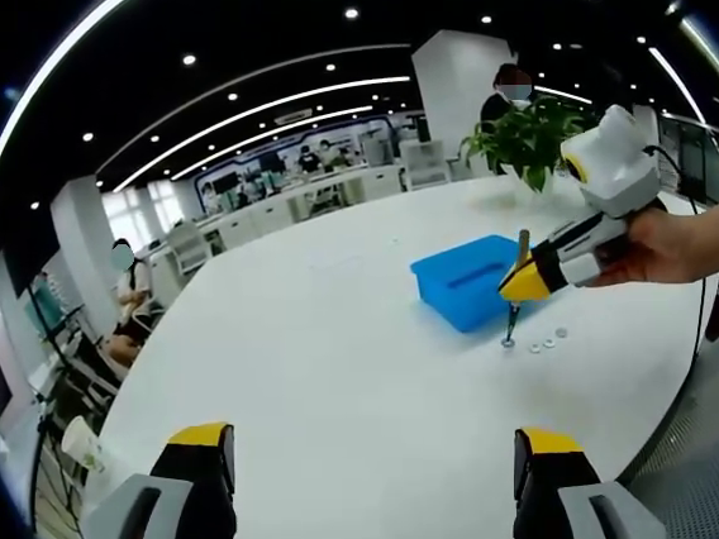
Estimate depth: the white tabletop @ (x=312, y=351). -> roughly 33.6 centimeters
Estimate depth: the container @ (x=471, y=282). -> roughly 37.7 centimeters
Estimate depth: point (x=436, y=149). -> roughly 266.1 centimeters
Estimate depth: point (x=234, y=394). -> roughly 29.1 centimeters
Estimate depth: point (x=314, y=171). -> roughly 500.8 centimeters
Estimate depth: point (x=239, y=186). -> roughly 494.4 centimeters
